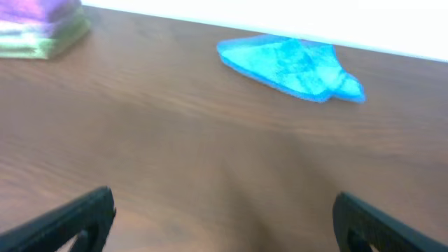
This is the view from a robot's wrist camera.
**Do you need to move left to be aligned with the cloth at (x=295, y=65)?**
nope

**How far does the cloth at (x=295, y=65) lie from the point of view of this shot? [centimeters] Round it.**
~44 centimeters

